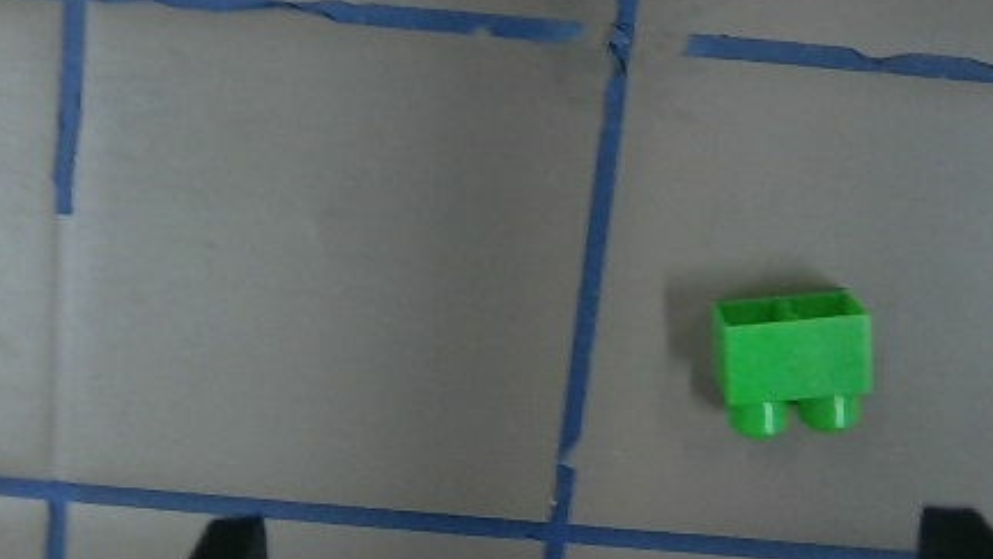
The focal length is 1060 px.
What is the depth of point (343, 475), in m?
0.51
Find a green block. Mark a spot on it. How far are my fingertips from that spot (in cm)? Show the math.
Where the fingertips would meet: at (589, 544), depth ≈ 16.0 cm
Green block: at (796, 348), depth ≈ 46.0 cm
Forward = object depth - fingertip depth = 46.0 - 16.0 = 30.0 cm
Right of the fingertips ≈ 11.0 cm
Down from the fingertips ≈ 2.8 cm
Total distance = sqrt(forward^2 + right^2 + down^2) = sqrt(30.0^2 + 11.0^2 + 2.8^2) = 32.1 cm
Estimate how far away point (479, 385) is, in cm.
49.7
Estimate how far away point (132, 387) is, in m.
0.50
